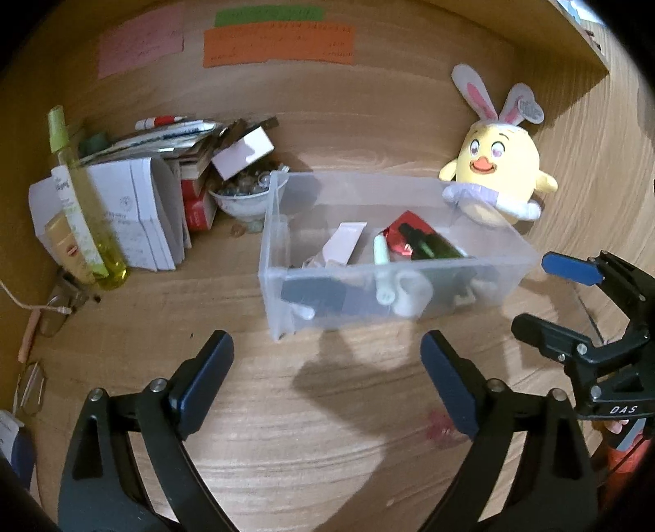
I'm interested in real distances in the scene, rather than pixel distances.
| the spot at (436, 333)–the spot at (470, 227) distance | 254mm |
| camera-to-spot at (179, 90) distance | 241mm |
| farther from camera (the spot at (474, 285) vs the spot at (470, 227)) | the spot at (470, 227) |
| the spot at (362, 336) camera distance | 208mm |
| depth of the spot at (170, 340) | 186mm |
| sensor-to-spot at (436, 333) distance | 103mm |
